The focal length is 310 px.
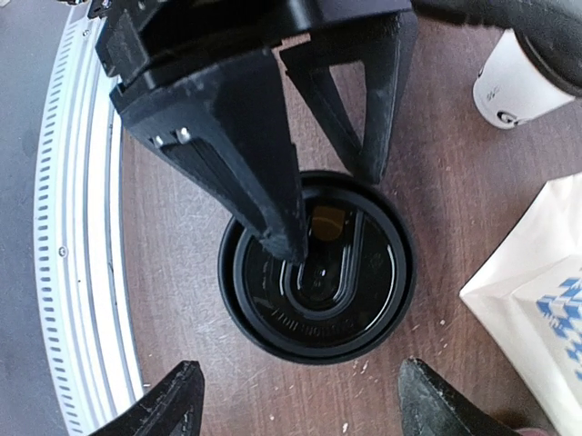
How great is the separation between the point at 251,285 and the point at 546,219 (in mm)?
257

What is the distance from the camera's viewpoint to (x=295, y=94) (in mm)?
261

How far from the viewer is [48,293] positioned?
0.248 metres

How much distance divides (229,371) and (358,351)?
0.158 m

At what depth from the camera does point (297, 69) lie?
0.135 m

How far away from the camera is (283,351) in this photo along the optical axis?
12.3 cm

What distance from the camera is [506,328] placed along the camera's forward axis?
180 millimetres

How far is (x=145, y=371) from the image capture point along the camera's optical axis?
0.777ft

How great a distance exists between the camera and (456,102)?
25.4cm

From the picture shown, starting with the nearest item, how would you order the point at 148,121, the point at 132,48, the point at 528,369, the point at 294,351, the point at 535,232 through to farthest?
the point at 132,48, the point at 148,121, the point at 294,351, the point at 528,369, the point at 535,232

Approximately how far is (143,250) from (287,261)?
0.190 metres

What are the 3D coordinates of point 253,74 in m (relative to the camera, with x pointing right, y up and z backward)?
(-0.009, 0.029, -0.058)

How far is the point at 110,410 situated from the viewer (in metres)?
0.231

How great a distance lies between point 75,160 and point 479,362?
444mm

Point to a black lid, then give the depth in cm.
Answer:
(316, 263), 12.5 cm

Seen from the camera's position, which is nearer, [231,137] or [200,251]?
[231,137]

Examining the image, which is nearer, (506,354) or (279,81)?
(279,81)

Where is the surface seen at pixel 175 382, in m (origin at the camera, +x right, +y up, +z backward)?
(-0.035, -0.049, -0.077)
